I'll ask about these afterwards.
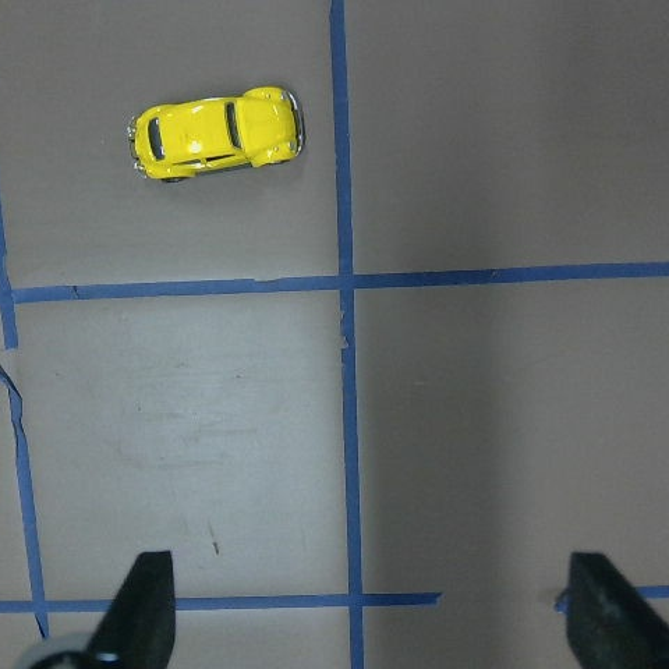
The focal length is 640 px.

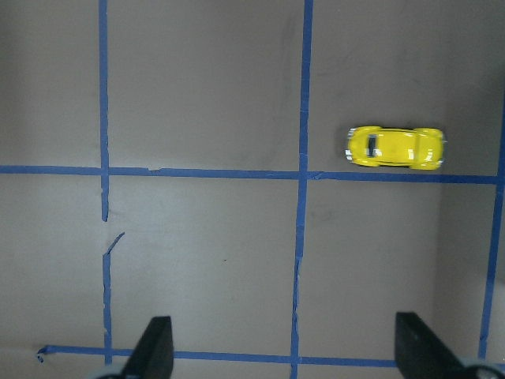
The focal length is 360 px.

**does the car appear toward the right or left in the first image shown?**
left

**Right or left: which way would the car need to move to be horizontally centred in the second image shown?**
left

